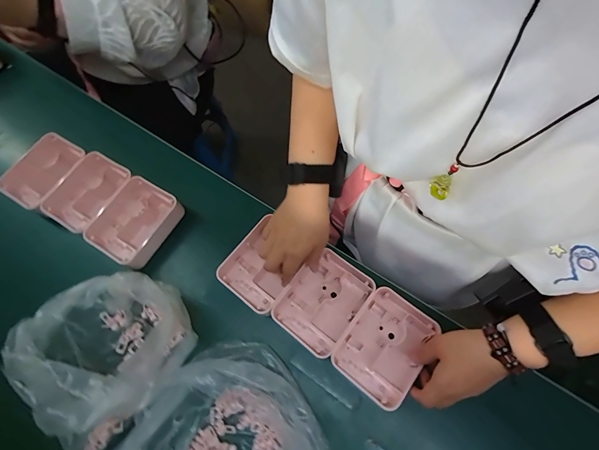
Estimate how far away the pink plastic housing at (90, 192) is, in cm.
53.7
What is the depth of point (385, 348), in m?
0.401
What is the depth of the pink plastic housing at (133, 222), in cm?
51.5
